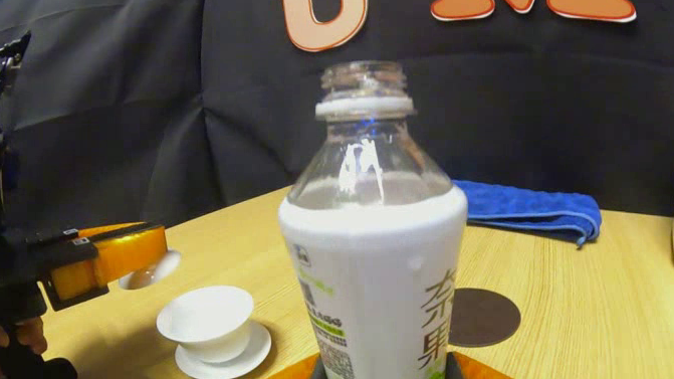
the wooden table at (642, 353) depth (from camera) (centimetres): 13.3
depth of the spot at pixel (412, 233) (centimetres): 8.1
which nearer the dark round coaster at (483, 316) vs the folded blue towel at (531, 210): dark round coaster
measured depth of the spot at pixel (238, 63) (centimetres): 82.3
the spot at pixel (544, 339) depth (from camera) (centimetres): 19.0
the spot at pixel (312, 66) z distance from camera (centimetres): 69.0
